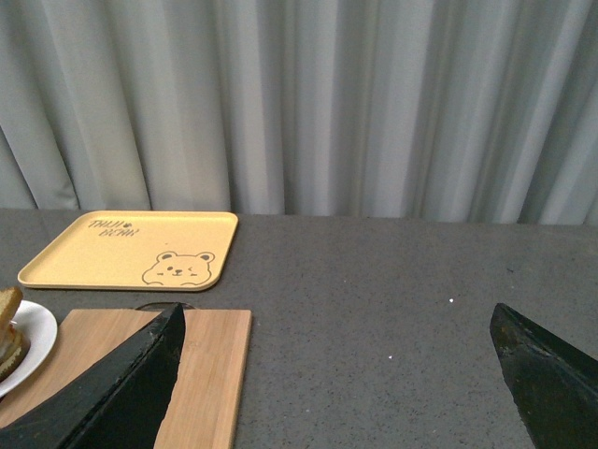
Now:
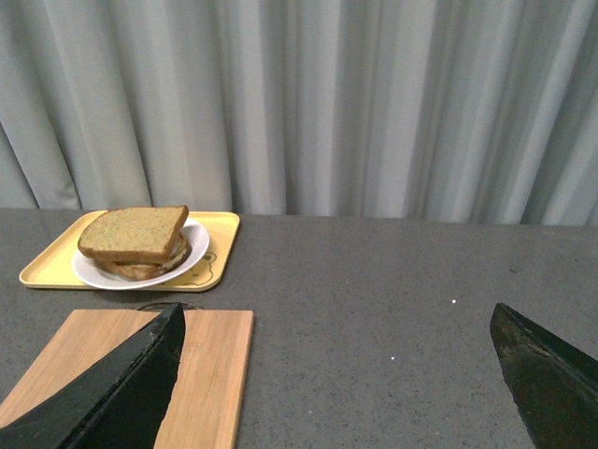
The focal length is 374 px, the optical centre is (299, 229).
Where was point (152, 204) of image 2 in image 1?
[151, 204]
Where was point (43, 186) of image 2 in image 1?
[42, 187]
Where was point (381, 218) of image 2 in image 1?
[379, 218]
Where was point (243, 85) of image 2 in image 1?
[241, 85]
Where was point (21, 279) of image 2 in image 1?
[19, 279]
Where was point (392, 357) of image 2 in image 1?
[390, 356]
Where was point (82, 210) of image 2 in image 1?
[81, 211]
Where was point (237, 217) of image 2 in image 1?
[236, 217]
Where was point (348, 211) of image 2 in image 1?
[346, 211]
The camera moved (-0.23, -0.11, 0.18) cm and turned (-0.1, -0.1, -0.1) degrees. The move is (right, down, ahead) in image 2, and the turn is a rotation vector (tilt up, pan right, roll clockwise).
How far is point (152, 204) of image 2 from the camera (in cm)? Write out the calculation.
In image 1: (151, 204)
Lens distortion: small
Corrected for the turn = (151, 204) rotated by (0.1, 0.1, 0.1) degrees = (152, 203)
Shift in y = 203 - 204 = -1 px, too small to triangulate
Depth by eye ≈ 77.6 cm
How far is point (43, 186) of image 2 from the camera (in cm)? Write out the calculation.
In image 1: (42, 187)
Lens distortion: small
Corrected for the turn = (42, 187) rotated by (0.1, 0.1, 0.1) degrees = (43, 186)
Shift in x = 43 - 43 = 0 px, too small to triangulate
Depth by eye ≈ 72.9 cm
